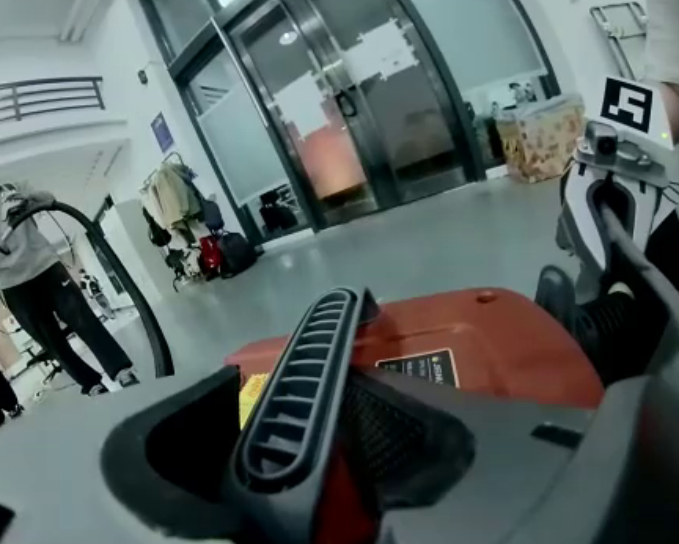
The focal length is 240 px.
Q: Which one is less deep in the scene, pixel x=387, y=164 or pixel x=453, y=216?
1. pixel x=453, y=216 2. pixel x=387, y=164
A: 1
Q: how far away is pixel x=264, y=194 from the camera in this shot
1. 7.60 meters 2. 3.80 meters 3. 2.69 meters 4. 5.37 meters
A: 3
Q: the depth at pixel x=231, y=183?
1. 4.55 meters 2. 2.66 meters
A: 2
